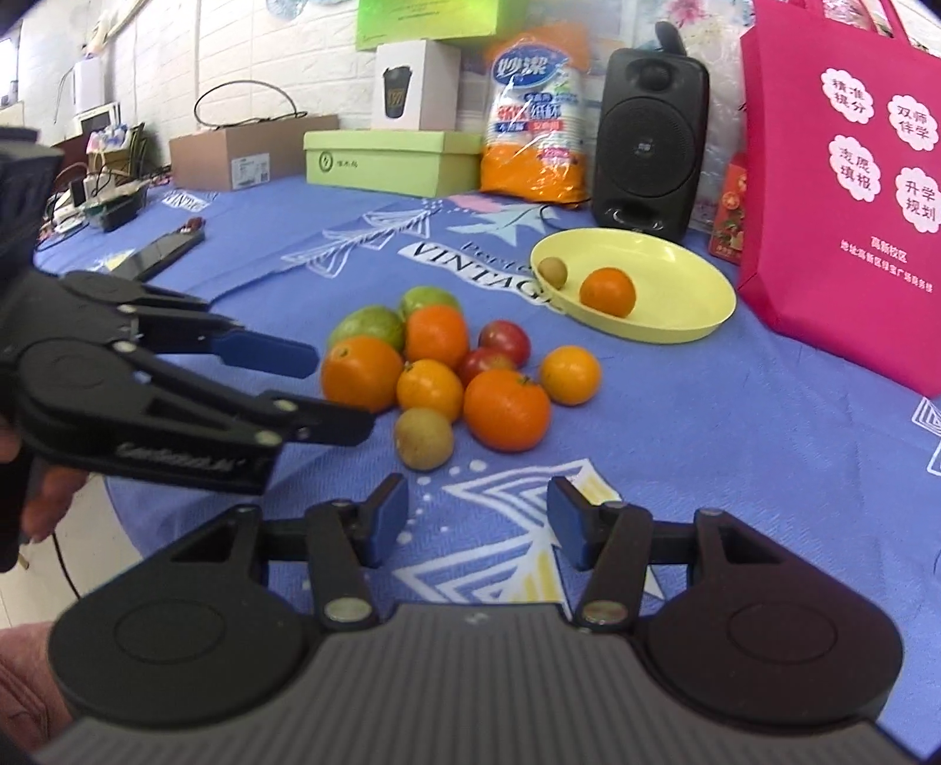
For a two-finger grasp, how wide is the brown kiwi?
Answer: 0.026 m.
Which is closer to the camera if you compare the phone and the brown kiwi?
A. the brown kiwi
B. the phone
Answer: A. the brown kiwi
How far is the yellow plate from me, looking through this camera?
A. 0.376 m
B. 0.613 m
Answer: A. 0.376 m
